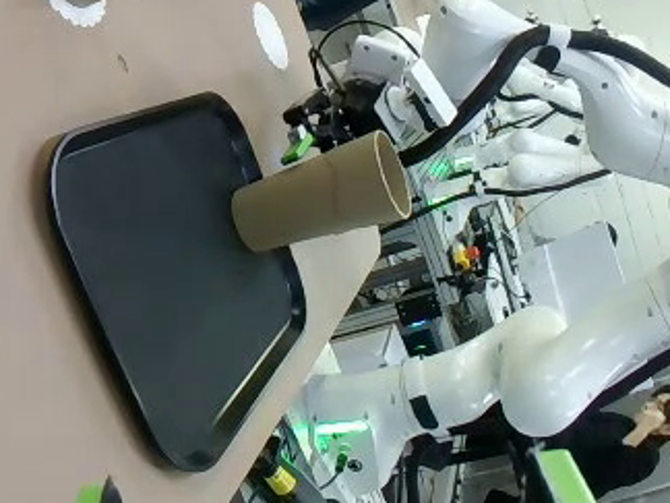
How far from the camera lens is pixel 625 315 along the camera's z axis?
91.3 centimetres

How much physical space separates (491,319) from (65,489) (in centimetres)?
226.3

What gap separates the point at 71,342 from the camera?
453mm

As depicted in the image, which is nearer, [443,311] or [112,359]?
[112,359]

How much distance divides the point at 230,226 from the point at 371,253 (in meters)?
0.457

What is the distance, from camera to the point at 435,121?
80.2cm

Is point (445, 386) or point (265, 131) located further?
point (445, 386)

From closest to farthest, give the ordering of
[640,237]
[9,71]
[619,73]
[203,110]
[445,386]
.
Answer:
[9,71] → [203,110] → [619,73] → [445,386] → [640,237]

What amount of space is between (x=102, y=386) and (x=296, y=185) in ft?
0.939

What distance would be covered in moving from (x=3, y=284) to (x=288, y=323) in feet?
1.277

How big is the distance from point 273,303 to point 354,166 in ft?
0.566

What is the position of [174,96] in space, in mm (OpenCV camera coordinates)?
(-148, -142, 670)

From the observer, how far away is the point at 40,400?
0.411 m

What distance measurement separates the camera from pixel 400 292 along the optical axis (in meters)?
2.812

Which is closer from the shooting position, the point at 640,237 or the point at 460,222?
the point at 460,222

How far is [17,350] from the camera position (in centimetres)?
40.6

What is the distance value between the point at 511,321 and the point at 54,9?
0.771 meters

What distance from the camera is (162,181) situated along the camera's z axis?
60.7cm

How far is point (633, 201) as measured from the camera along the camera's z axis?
443.0 cm

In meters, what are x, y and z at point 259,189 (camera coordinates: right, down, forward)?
(-0.071, -0.058, 0.702)

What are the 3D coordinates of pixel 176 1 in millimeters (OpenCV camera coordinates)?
(-162, -254, 726)

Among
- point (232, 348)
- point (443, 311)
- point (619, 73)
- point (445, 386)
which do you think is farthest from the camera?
point (443, 311)

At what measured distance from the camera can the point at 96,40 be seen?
564 mm
